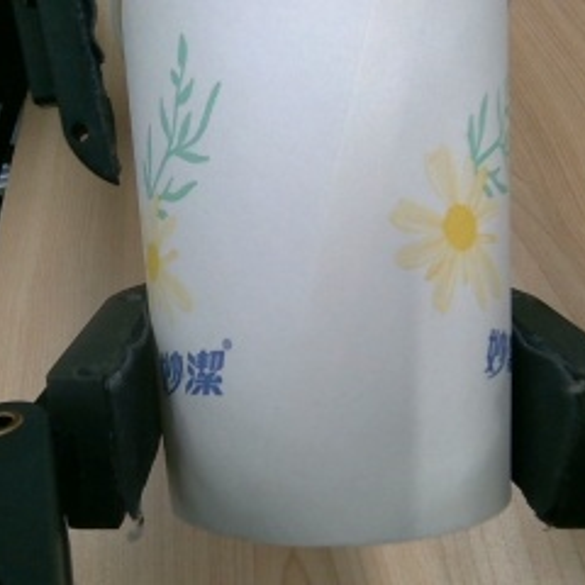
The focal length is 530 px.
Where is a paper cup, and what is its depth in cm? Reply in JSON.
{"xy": [320, 108], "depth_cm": 6.4}
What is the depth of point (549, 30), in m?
0.302
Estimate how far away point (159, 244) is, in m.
0.075
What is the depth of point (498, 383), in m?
0.076
